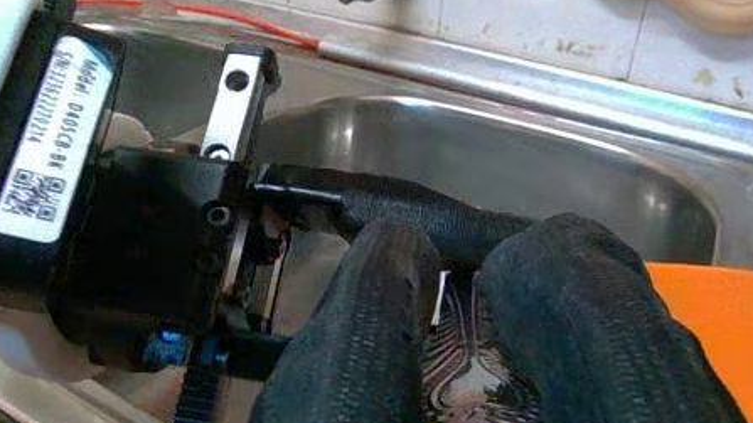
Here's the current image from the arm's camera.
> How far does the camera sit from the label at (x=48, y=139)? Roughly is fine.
10 centimeters
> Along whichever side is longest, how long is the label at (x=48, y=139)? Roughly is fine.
3 centimeters
